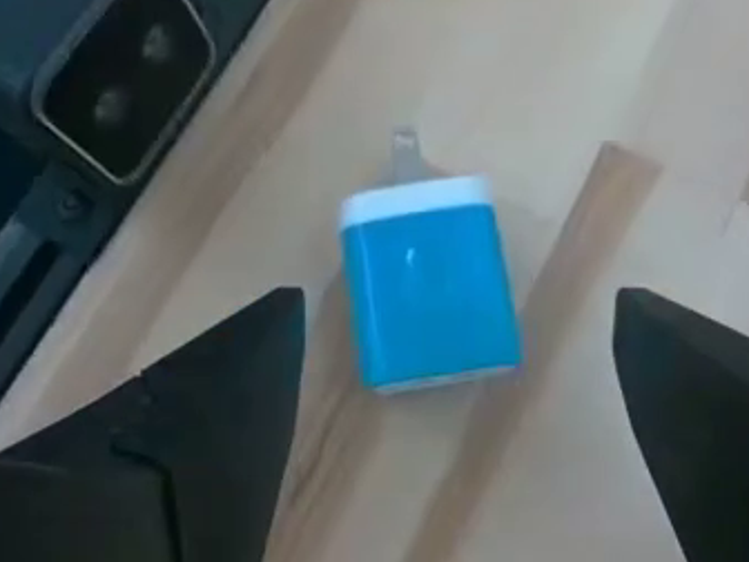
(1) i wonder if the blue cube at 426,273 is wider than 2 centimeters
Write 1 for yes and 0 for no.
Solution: 1
